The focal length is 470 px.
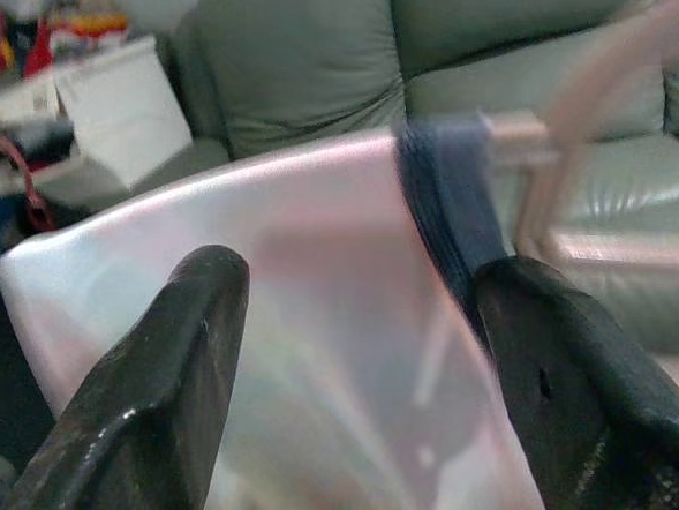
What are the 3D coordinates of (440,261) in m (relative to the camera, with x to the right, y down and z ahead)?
(0.023, 0.001, 0.106)

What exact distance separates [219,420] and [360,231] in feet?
0.172

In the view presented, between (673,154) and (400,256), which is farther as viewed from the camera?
(673,154)

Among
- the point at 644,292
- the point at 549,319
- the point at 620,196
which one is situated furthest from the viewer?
the point at 620,196

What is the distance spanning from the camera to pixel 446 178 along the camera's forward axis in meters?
0.097

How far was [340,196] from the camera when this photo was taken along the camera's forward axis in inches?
4.15

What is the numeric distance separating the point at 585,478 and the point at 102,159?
41.71 inches

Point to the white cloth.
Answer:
(306, 317)

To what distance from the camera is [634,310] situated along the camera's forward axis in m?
0.608

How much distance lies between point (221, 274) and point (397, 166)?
1.68 inches

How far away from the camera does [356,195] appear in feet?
0.342

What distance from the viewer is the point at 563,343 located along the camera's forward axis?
69mm

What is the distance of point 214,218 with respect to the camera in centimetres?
12.3

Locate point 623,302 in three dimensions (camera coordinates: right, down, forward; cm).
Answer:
(37.1, 6.2, 61.3)

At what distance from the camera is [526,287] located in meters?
0.084

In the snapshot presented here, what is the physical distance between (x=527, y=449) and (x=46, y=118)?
623 millimetres

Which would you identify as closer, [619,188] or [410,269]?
[410,269]

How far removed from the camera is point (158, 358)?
62 mm
